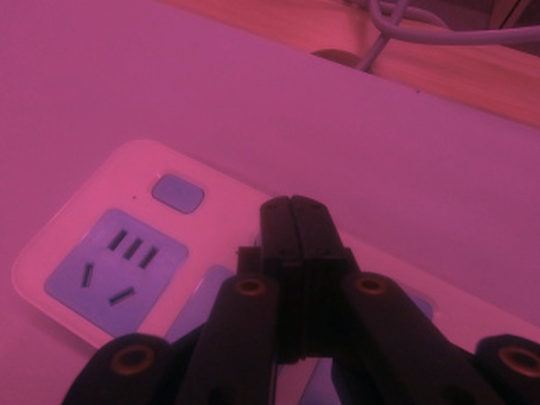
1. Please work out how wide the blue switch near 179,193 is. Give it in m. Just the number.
0.011
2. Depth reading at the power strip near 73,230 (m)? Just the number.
0.123
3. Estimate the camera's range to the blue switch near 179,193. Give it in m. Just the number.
0.132
